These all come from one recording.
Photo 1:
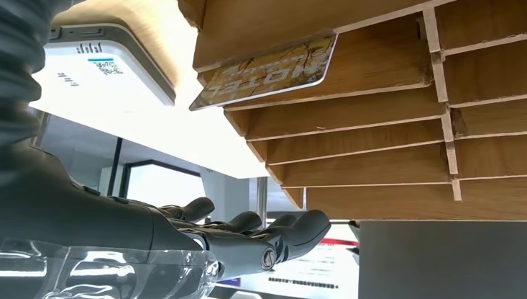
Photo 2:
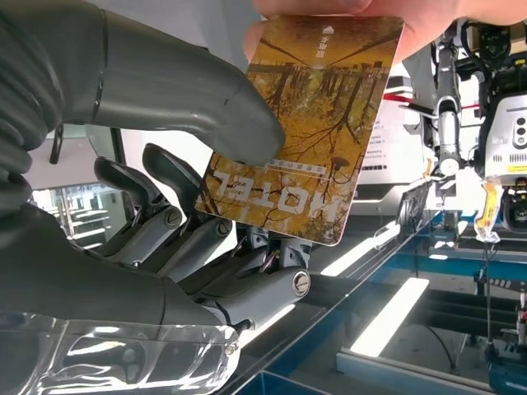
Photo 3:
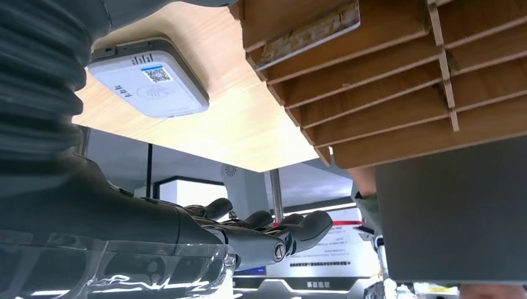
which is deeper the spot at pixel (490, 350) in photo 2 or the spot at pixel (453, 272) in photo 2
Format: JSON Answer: {"result": "spot at pixel (453, 272) in photo 2"}
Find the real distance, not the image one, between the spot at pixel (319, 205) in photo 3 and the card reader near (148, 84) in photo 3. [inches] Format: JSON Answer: {"result_in": 289.9}
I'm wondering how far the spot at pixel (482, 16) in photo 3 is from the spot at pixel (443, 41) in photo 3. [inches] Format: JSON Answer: {"result_in": 0.8}
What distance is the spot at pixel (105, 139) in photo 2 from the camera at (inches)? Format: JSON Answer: {"result_in": 140.9}
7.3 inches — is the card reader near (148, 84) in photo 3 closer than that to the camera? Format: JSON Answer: {"result": false}
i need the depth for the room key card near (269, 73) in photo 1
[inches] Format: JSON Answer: {"result_in": 4.5}
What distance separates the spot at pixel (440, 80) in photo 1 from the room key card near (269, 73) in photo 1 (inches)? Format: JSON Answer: {"result_in": 2.7}
